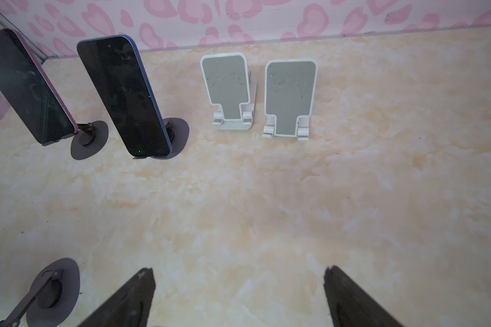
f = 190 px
Which way, left or right, is the wrong direction to pan the camera to centre the blue-edged phone seen at <109, 55>?
Answer:
right
After turning the picture upside down, would the purple-edged phone seen at <49, 109> end up nearer the bottom edge than the blue-edged phone seen at <109, 55>?
Answer:
no
